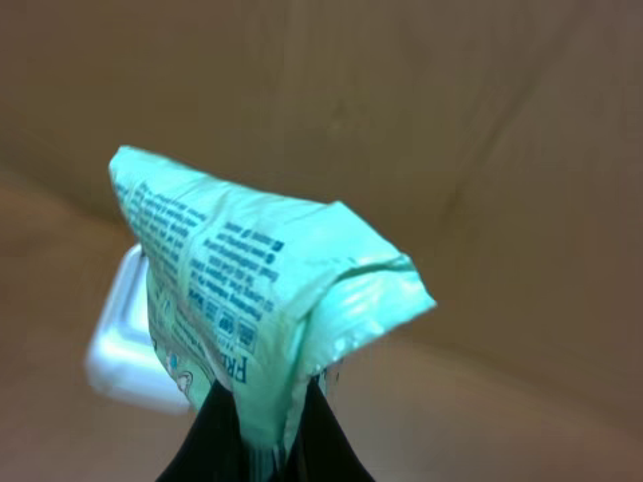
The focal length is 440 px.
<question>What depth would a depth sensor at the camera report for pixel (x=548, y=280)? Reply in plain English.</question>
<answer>Pixel (x=548, y=280) sits 0.366 meters from the camera.</answer>
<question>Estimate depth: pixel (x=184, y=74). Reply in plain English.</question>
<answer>Pixel (x=184, y=74) lies at roughly 0.323 meters from the camera.</answer>
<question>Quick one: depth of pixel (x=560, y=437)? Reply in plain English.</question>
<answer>Pixel (x=560, y=437) is at a depth of 0.429 meters.</answer>
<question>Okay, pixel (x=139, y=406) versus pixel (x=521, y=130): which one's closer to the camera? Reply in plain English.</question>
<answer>Of pixel (x=139, y=406) and pixel (x=521, y=130), the one in front from the camera's view is pixel (x=521, y=130).</answer>
